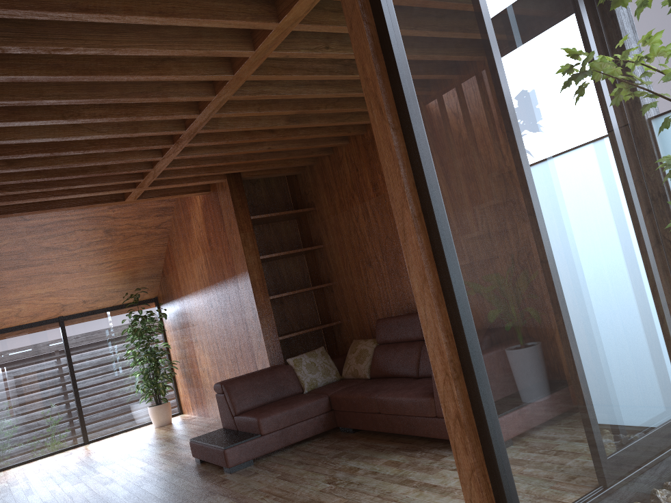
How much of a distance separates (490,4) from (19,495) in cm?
542

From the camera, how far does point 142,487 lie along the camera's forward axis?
4.43 metres

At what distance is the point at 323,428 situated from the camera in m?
4.62

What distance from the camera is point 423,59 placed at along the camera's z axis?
2.15 m

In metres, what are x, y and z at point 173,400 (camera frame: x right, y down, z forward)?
(-2.10, 1.93, 7.88)

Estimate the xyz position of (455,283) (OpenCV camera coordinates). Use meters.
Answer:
(0.43, 0.12, 2.18)

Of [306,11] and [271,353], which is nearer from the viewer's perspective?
[306,11]

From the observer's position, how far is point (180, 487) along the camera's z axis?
164 inches

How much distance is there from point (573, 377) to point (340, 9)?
2053 millimetres

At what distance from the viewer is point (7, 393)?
22.8 ft

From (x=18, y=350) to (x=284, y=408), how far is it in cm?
418

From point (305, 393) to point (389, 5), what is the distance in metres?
3.41

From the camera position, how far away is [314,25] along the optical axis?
2.87 m

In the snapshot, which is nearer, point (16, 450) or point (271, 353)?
point (271, 353)

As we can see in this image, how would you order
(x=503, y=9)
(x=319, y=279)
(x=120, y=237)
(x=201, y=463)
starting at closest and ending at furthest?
(x=503, y=9)
(x=201, y=463)
(x=319, y=279)
(x=120, y=237)

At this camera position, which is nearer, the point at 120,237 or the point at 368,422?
the point at 368,422

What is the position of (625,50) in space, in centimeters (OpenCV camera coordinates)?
(74, -51, 154)

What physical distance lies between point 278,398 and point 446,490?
2.26 m

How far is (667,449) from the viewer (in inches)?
63.6

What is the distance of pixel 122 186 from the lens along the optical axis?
5.05 metres

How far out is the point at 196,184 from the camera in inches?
216

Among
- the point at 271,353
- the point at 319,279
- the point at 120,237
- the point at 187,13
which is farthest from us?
the point at 120,237

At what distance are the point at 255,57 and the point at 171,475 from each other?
3.20 metres
